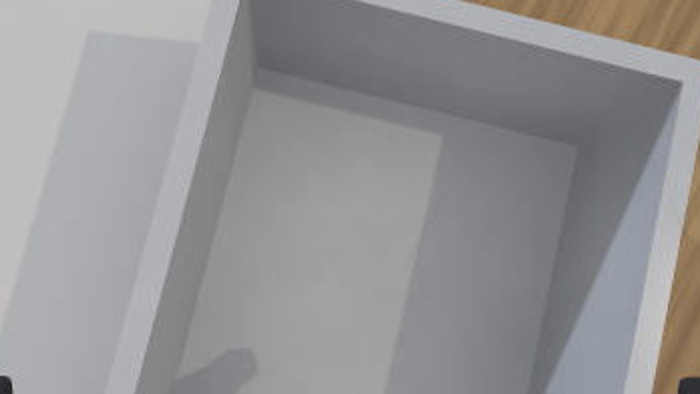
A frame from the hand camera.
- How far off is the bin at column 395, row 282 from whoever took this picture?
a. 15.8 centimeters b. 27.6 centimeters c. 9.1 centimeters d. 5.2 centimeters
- b
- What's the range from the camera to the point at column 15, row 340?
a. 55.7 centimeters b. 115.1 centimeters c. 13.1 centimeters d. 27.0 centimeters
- d
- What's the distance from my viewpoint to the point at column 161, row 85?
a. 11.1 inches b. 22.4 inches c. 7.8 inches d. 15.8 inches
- a
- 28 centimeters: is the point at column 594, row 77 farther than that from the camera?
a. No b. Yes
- a
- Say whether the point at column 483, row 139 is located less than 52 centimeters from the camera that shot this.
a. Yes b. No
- a
